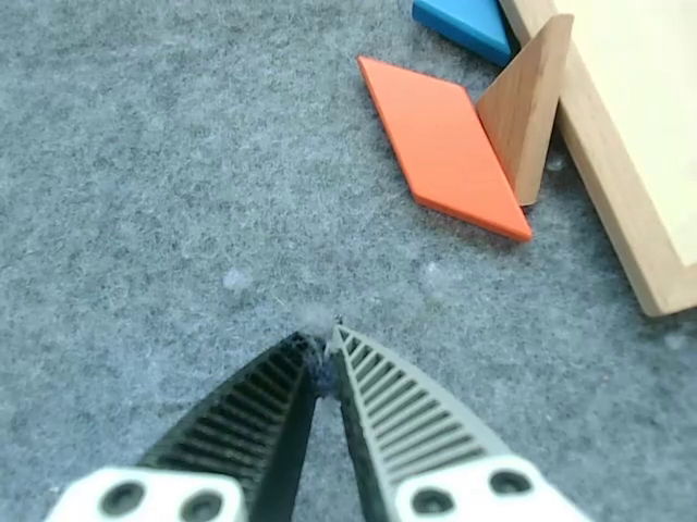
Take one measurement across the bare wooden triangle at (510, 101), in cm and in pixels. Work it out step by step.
Actual size ~ 2.3 cm
Endpoints: (481, 95), (556, 111)
Size in the image = sqrt((556 - 481)**2 + (111 - 95)**2) = 77 px
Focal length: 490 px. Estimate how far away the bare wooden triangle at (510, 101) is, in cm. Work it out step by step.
Depth = focal length * actual size / size in the image = 490 * 2.3 / 77 = 14.6 cm
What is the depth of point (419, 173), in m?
0.143
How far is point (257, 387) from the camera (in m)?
0.107
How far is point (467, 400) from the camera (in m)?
0.138
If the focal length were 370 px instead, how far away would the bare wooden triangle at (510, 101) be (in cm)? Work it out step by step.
Depth = focal length * actual size / size in the image = 370 * 2.3 / 77 = 11.1 cm
